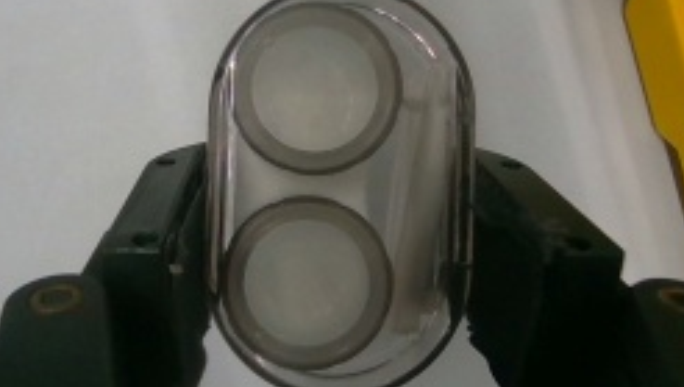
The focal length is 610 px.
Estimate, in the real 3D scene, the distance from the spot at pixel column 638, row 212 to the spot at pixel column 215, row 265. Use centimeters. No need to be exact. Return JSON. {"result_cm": 21}
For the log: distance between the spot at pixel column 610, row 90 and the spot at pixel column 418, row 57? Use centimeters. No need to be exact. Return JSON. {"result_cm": 19}
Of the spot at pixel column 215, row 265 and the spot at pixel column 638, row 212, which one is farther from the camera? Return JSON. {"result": "spot at pixel column 638, row 212"}
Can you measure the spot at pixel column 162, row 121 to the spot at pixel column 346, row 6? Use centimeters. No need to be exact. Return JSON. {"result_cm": 14}
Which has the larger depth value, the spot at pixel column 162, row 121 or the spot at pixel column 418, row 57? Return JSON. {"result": "spot at pixel column 162, row 121"}
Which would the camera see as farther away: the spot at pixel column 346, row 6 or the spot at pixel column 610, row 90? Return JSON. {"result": "spot at pixel column 610, row 90"}
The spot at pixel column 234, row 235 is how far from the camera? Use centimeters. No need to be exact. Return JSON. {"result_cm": 8}
